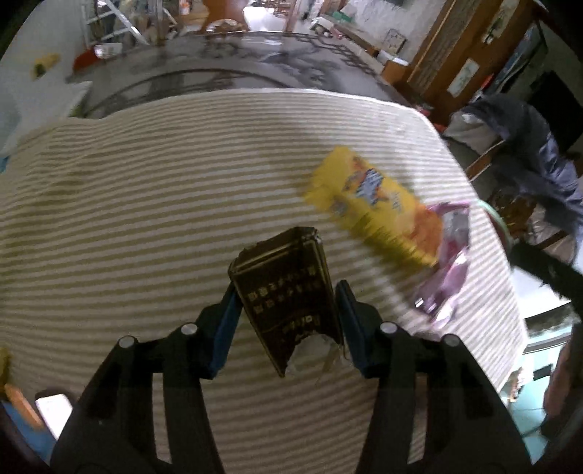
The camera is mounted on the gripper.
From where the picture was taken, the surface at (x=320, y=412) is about 0.129 meters away.
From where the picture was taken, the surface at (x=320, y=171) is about 0.178 meters away.
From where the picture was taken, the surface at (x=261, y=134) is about 0.231 meters away.
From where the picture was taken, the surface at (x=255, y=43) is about 0.365 meters away.
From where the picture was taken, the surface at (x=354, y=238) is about 0.199 meters away.
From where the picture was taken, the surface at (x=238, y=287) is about 0.101 meters away.
